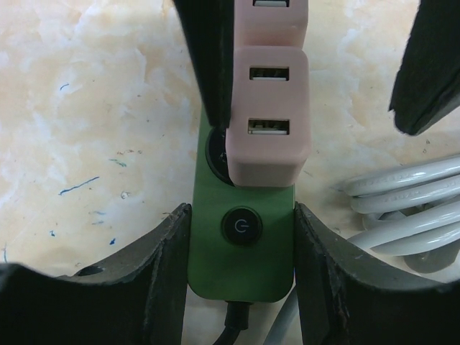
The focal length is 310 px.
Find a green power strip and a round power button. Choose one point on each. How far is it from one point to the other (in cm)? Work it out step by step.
Green power strip: at (236, 272), depth ~ 12.8 cm
Round power button: at (241, 224), depth ~ 13.1 cm
Offset in the image plane ~ 2.0 cm
Depth offset = 13.1 - 12.8 = 0.3 cm
Straight-line distance = sqrt(offset in the image plane**2 + depth offset**2) = sqrt(2.0**2 + 0.3**2) = 2.0 cm
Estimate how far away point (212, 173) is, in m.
0.136
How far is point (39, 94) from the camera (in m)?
0.193
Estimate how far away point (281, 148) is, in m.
0.091
